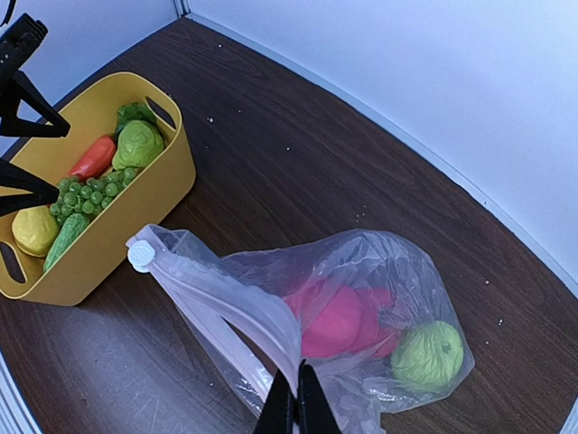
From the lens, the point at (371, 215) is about 39 cm away.
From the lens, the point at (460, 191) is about 41 cm away.
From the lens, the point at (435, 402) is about 29 cm away.
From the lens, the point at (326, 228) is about 39 cm away.
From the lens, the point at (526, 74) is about 25 cm away.
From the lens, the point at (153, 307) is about 34 cm away.
